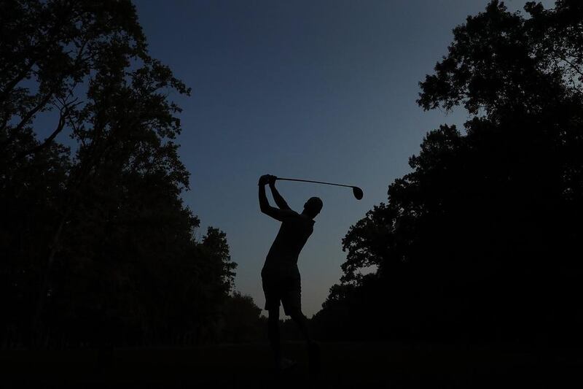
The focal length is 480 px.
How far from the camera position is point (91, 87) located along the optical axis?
1941cm

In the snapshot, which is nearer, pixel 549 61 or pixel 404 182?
pixel 549 61

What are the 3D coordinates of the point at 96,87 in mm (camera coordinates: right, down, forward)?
(-7881, -4331, 19328)

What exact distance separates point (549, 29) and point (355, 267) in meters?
32.5

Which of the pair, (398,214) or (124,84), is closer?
(124,84)

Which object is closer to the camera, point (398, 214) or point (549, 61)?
point (549, 61)

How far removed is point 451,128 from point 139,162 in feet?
79.8

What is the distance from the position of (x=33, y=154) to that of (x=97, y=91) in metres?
3.79

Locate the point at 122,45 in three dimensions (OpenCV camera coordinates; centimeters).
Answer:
(-650, -570, 1833)

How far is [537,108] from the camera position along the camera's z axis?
64.7ft

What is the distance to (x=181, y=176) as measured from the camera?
2192 cm

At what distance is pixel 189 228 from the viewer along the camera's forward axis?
27500 millimetres

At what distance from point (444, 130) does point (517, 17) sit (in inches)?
635

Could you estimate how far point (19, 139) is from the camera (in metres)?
19.1

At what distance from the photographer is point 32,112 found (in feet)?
57.5

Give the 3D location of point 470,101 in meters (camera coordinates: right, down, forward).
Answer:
(7.97, -4.16, 21.30)

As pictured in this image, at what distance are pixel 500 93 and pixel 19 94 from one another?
1915cm

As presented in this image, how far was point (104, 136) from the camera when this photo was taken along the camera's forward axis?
19.8 metres

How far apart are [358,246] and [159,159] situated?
98.7 feet

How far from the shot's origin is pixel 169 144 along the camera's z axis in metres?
21.4

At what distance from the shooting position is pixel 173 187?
20.9 meters
